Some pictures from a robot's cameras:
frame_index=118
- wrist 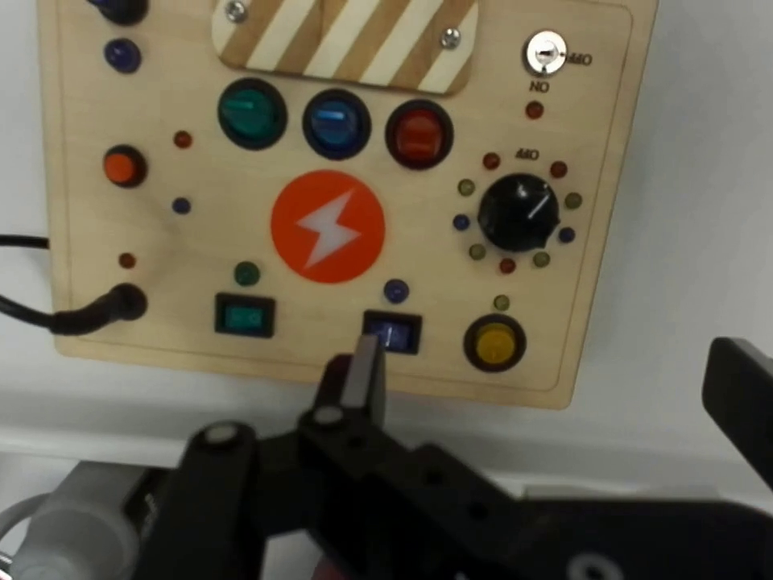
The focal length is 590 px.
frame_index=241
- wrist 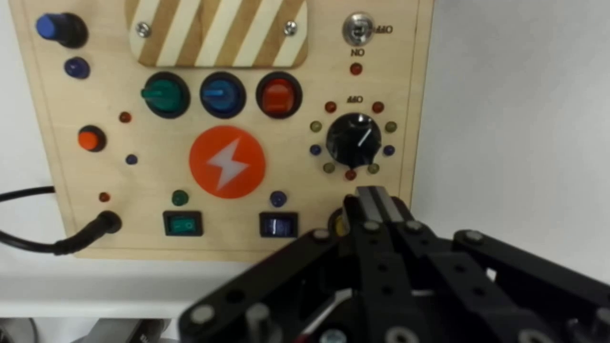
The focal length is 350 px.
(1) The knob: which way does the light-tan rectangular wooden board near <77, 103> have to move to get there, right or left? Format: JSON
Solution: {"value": "right"}
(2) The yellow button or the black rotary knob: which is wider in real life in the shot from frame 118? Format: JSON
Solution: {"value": "black rotary knob"}
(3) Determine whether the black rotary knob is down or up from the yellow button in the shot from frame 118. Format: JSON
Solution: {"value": "up"}
